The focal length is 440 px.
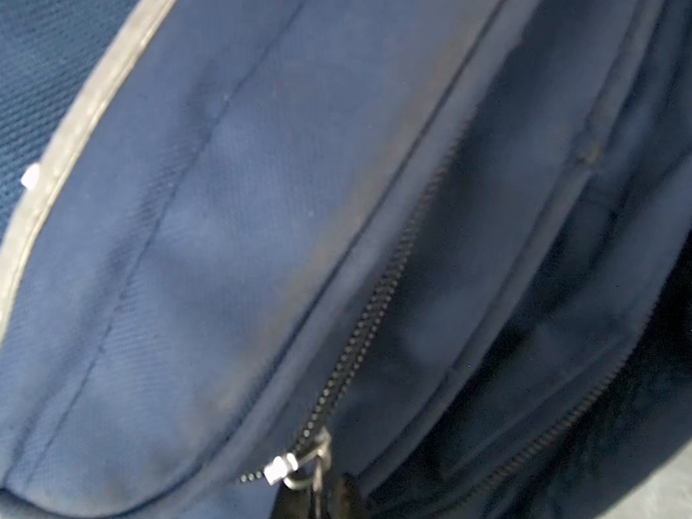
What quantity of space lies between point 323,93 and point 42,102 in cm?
6.2

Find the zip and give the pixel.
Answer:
[371, 326]

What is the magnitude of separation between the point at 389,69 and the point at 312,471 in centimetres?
6.8

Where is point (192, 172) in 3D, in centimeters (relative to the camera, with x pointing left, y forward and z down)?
(2.9, 8.1, -1.5)

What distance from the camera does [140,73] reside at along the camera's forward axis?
0.08m

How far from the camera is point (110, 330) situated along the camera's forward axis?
8.3 cm

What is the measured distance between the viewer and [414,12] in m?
0.07

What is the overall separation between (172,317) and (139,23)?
2.13 inches

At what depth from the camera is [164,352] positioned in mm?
80

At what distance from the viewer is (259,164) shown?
0.256ft

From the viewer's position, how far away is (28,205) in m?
0.08

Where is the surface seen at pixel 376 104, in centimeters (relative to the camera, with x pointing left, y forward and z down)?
(-0.5, 7.5, -2.5)

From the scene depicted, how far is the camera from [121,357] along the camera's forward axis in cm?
8.2

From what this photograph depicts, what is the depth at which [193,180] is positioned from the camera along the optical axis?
8.1 centimetres

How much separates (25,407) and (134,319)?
2.8 cm
